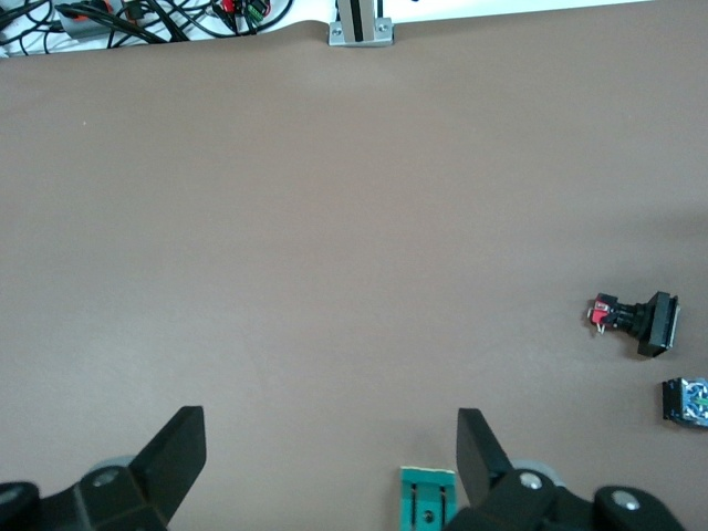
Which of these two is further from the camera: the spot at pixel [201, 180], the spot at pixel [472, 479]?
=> the spot at pixel [201, 180]
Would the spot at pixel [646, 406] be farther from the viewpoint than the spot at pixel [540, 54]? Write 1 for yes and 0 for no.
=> 0
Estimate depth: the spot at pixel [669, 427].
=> 0.359 m
